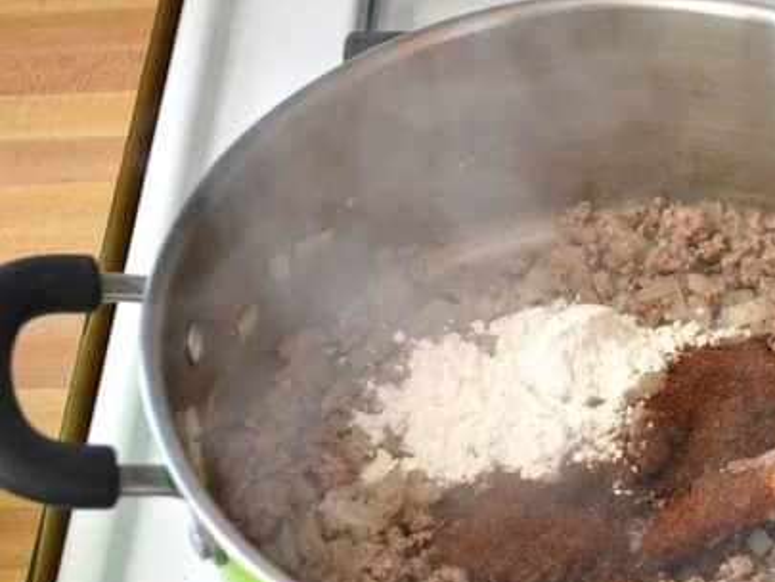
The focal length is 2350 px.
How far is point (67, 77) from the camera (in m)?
0.801
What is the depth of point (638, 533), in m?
0.708
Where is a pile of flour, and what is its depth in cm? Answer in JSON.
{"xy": [519, 393], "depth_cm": 74.2}
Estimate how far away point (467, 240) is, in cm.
81.1
